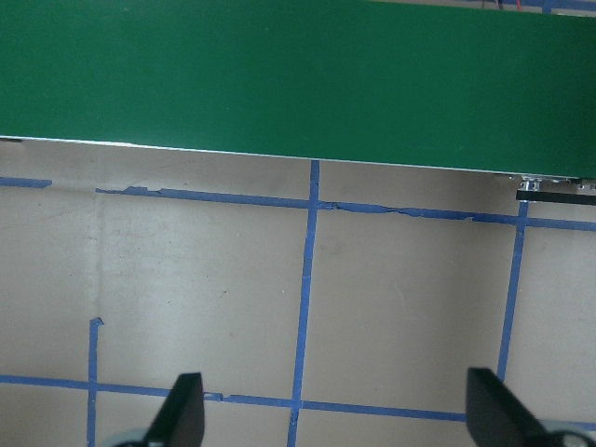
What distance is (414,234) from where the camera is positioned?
502 millimetres

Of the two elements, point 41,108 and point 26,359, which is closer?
point 41,108

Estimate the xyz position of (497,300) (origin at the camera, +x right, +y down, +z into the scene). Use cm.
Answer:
(23.1, 9.2, 50.8)

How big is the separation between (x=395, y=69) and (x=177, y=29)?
0.211 meters

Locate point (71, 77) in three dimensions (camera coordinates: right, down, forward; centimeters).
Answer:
(-22.4, -14.1, 41.7)

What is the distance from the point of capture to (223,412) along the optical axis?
1.742 feet

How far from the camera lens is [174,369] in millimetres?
526

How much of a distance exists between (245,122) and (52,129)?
0.190 m

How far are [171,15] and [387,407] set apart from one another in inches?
19.48

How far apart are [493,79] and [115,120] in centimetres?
36.6

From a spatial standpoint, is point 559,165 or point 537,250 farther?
point 537,250

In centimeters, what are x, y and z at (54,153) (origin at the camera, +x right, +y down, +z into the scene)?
(-28.8, -8.1, 50.1)

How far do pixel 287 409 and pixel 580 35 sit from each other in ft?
1.669

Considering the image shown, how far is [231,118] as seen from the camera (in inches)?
16.41

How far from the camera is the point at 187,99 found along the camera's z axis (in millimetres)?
416

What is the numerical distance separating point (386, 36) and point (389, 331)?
1.066ft

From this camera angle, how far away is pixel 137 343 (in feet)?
1.719

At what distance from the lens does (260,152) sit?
0.419 meters

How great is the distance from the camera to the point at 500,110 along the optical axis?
0.412m

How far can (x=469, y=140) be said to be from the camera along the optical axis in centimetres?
41.5

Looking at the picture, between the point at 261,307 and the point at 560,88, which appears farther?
the point at 261,307
